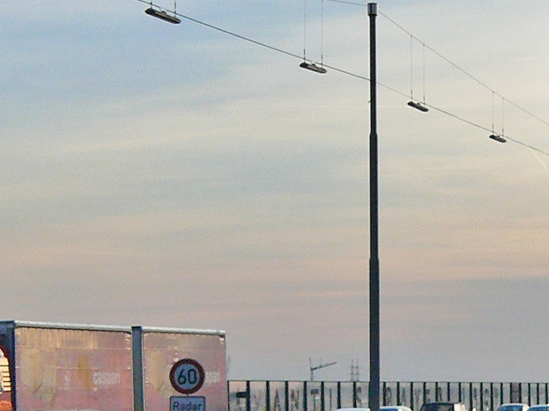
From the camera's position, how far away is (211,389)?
178 ft

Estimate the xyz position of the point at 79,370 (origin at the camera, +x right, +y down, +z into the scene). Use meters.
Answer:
(-5.33, 4.56, 46.10)

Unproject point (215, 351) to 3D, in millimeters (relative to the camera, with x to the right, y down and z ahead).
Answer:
(-1917, 4798, 54459)

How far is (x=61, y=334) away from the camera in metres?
45.4

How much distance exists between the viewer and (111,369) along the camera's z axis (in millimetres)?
47978

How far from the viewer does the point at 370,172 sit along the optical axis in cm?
3977

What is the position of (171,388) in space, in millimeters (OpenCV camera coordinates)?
(-3125, 5601, 50883)

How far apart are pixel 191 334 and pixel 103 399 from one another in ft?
19.8

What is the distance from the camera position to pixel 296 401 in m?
71.8

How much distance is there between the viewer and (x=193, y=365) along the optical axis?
126 feet

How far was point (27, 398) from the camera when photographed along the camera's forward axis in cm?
4318

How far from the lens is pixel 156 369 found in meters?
50.5

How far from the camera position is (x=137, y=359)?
49.3m
